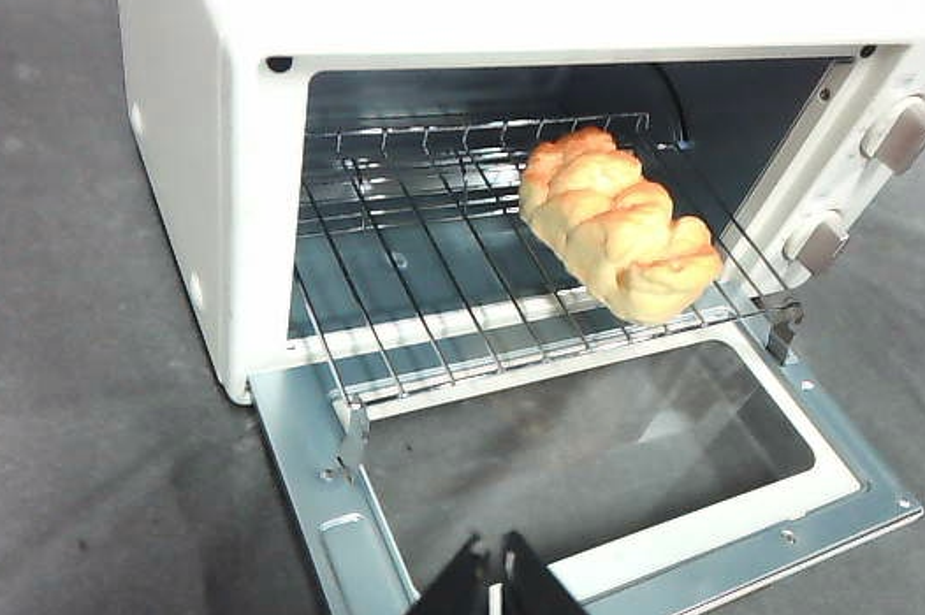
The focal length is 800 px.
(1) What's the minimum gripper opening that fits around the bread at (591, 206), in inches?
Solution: I'd say 2.2in.
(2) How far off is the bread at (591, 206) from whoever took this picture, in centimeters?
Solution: That's 36.5cm.
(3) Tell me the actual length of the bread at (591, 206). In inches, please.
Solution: About 4.3in.
